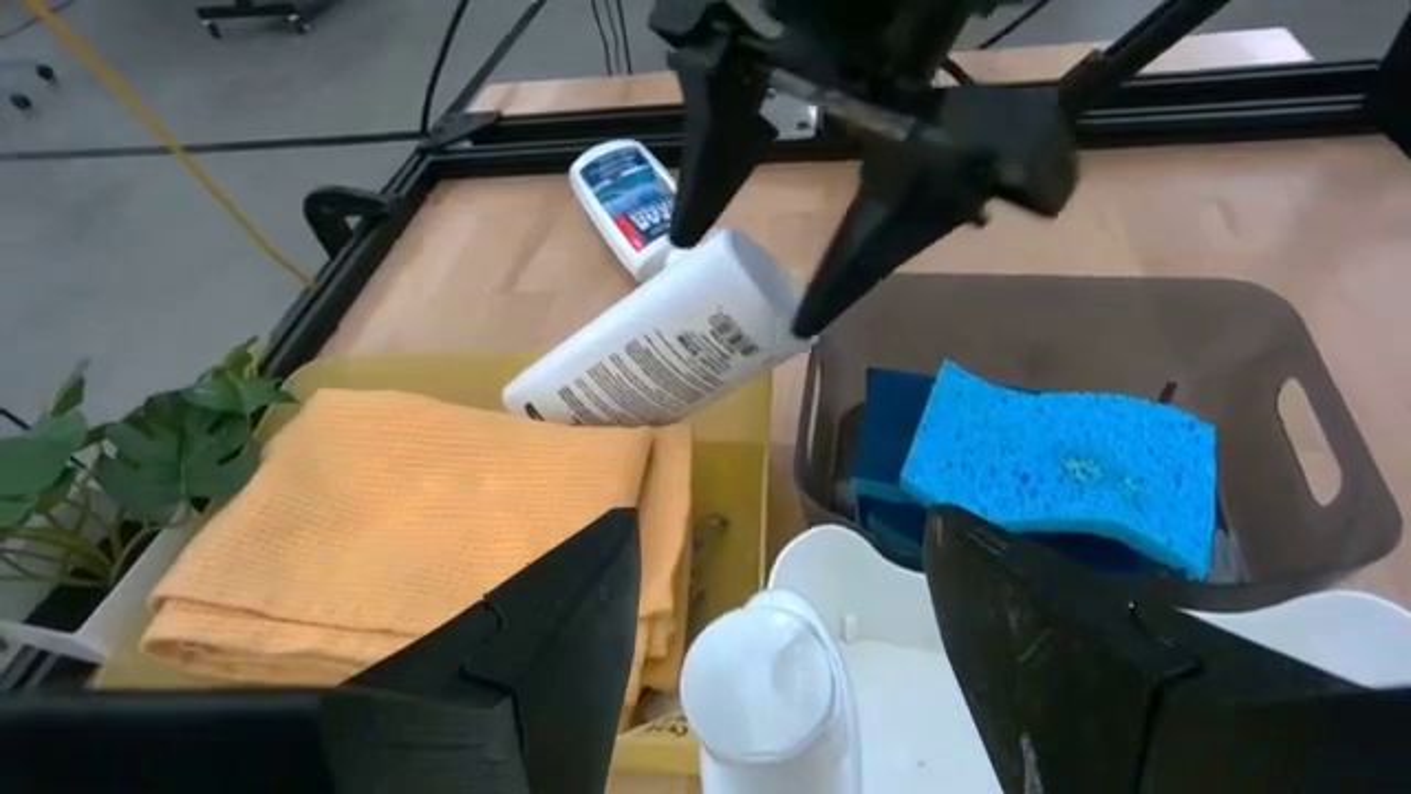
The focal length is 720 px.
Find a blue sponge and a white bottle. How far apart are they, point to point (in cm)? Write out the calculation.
Blue sponge: at (1065, 459), depth ≈ 25.8 cm
White bottle: at (651, 334), depth ≈ 28.4 cm
Difference across the image ≈ 16.0 cm
Depth difference = 28.4 − 25.8 = 2.6 cm
Straight-line distance = √(difference across the image² + depth difference²) = √(16.0² + 2.6²) = 16.2 cm
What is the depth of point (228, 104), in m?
2.990
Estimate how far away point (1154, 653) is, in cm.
6.2
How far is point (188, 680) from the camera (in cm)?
26.8
